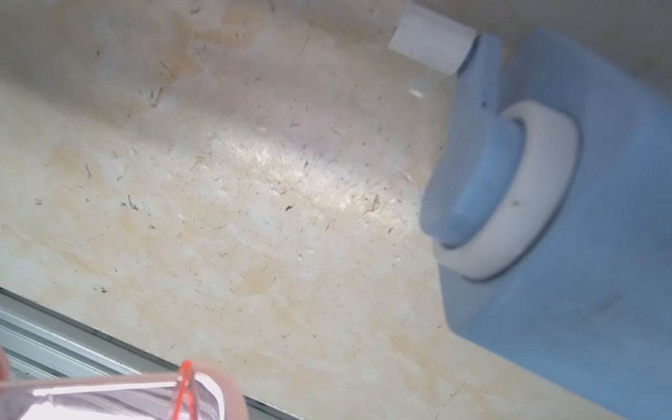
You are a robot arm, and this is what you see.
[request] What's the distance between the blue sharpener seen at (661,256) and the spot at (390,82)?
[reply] 8.8 cm.
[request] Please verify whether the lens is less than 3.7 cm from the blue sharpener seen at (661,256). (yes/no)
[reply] No.
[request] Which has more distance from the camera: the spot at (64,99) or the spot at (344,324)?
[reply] The spot at (344,324).
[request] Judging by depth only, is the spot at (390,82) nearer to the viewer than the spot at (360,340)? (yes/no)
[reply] Yes.
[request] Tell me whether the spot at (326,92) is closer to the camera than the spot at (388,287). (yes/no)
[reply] Yes.
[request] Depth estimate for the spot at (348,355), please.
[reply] 21.0 cm.
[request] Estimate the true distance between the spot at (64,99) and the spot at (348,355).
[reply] 17.1 cm.
